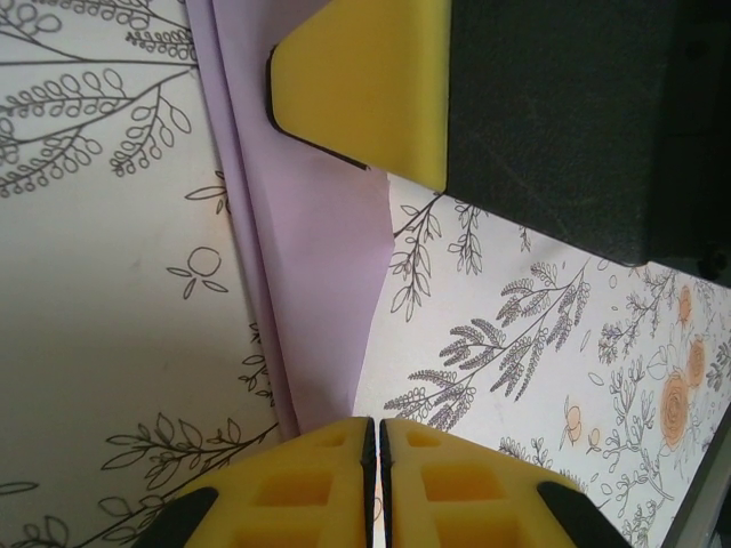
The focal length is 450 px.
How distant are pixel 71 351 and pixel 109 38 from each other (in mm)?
52

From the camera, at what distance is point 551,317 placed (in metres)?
0.157

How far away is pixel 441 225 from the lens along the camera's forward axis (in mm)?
122

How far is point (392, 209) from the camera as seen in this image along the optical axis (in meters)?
0.111

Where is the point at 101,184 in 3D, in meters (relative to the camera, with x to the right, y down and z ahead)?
(-0.044, -0.015, 0.072)

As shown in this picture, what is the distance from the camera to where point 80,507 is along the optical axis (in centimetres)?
7.0

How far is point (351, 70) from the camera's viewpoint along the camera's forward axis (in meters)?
0.070

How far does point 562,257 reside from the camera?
0.162 meters

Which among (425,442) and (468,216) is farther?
(468,216)

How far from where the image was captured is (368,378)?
10.6cm

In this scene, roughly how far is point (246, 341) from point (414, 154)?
4.9 centimetres

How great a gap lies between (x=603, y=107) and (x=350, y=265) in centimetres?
6.0

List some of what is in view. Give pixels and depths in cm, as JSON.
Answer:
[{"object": "paper", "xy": [320, 252], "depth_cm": 9.8}]

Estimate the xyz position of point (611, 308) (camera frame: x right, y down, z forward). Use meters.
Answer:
(0.102, 0.014, 0.187)

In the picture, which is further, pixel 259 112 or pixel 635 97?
pixel 259 112

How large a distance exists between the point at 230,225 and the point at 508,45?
0.057 meters

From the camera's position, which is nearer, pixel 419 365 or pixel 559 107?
pixel 559 107

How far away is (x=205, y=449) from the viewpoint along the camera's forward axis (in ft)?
0.269
